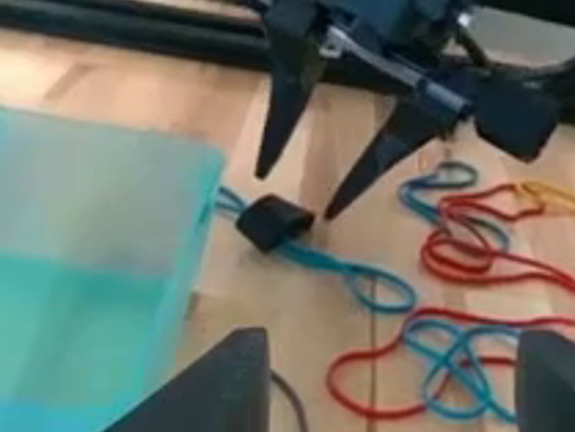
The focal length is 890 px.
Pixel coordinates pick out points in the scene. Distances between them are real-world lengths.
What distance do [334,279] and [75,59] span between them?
0.319 metres

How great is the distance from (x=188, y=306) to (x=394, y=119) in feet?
0.426

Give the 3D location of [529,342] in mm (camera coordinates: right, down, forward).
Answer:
(28, 15, 103)

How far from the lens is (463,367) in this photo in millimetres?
379

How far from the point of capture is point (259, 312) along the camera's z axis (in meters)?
0.396

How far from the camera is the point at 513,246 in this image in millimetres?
488

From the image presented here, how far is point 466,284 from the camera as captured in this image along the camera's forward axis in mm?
443

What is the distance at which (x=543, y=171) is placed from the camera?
58.7cm

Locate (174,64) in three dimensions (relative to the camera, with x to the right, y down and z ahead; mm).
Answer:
(-84, -114, 674)

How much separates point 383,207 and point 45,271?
19.6 cm

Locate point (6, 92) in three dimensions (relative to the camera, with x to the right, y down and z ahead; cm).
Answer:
(-17.9, -7.9, 57.4)

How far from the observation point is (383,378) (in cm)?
36.6

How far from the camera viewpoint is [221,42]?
2.276 feet

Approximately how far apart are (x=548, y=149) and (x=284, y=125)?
256 millimetres

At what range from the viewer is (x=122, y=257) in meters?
0.403

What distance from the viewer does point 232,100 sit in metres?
0.627

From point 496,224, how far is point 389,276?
0.103 meters
